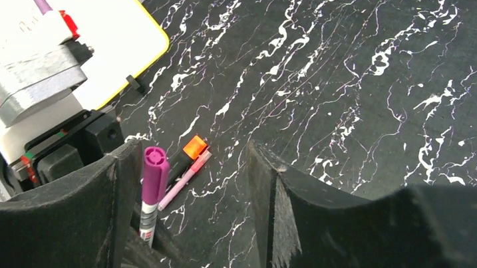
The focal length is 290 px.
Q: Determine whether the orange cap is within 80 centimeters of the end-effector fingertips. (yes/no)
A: Yes
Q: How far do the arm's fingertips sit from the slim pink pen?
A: approx 32.0 centimeters
